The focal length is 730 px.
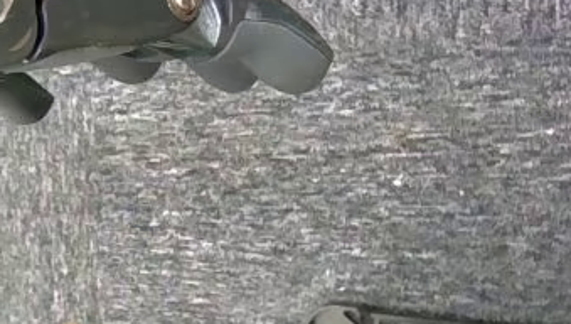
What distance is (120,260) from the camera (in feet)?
2.180

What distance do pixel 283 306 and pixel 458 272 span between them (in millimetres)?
138

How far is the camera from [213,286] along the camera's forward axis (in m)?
0.621

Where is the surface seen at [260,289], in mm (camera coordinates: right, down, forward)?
(-21, 105, 602)

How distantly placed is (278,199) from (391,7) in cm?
16.3

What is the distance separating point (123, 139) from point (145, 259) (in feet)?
0.365

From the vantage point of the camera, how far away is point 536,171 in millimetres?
514

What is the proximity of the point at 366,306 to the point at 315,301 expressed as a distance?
0.041 m

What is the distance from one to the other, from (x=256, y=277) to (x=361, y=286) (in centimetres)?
8.8

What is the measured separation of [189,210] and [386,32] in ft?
0.701

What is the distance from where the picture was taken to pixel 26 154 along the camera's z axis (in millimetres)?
709

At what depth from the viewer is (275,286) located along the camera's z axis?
596mm

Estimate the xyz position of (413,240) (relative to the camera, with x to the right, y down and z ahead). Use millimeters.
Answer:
(89, 57, 547)

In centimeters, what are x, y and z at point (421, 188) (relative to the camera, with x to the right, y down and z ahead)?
(9.3, 2.0, 54.4)

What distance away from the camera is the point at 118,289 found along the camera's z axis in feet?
2.183

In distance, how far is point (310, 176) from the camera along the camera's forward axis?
22.87 inches

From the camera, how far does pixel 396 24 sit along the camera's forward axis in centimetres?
55.2

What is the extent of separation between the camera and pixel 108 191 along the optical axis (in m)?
0.667
